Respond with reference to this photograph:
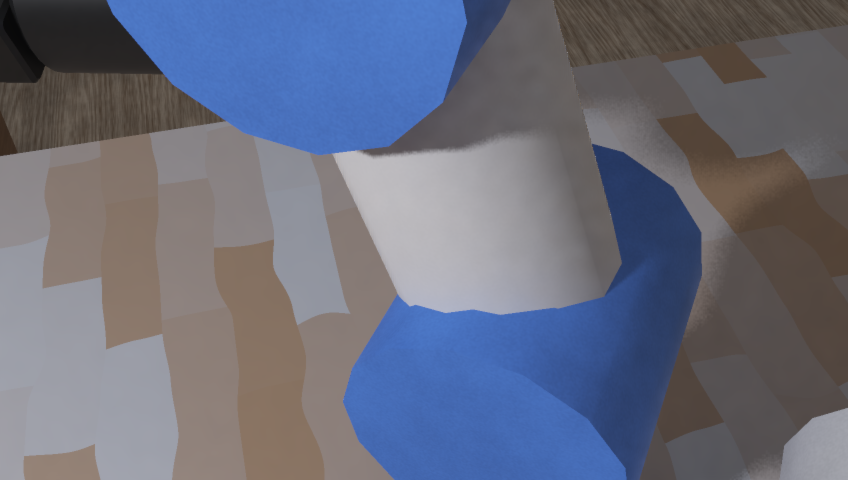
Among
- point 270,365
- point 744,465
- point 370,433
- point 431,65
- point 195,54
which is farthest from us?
point 270,365

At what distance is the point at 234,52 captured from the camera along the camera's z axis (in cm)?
17.3

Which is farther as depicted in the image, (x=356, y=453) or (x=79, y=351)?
(x=79, y=351)

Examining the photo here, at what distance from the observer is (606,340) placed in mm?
218

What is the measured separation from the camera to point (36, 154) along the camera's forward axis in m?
0.563

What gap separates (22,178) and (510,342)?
43.1 centimetres

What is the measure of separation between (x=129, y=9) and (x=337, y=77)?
45mm

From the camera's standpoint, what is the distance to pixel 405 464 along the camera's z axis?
252 mm

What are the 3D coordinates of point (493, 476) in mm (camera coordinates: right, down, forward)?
(18, 61, 237)

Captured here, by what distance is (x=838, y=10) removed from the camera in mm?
2209

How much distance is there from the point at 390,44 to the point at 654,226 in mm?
116

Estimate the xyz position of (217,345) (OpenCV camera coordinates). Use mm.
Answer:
(-103, 53, 457)

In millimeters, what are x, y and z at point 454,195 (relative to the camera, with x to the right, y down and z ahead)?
(7, -9, 195)

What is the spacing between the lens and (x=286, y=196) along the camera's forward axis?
53.5 centimetres

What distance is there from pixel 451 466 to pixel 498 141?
0.317 ft

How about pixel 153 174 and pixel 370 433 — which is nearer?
pixel 370 433

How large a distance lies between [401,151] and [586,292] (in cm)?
6.2

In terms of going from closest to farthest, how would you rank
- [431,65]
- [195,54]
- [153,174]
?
[431,65] < [195,54] < [153,174]

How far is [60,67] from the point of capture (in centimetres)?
29.8

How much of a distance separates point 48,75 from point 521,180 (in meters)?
2.064

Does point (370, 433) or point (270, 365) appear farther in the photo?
point (270, 365)

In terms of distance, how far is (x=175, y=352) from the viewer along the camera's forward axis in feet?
1.491

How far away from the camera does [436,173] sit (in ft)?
0.631
